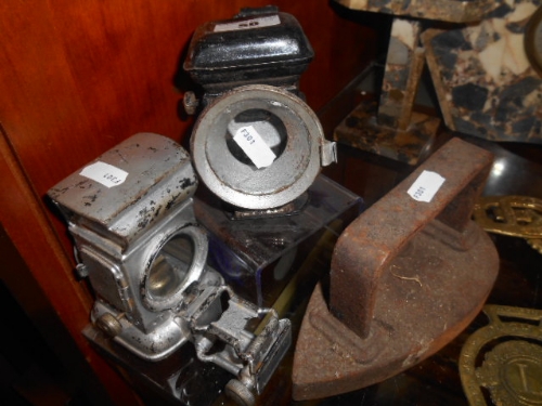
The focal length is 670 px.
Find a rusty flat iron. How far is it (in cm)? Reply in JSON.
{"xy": [399, 279], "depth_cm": 35.9}
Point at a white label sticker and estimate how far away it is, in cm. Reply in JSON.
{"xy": [248, 24], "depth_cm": 33.6}
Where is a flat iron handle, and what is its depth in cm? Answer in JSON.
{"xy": [401, 227], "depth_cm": 30.0}
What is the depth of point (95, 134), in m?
0.34
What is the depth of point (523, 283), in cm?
37.8
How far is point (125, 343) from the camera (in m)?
0.34
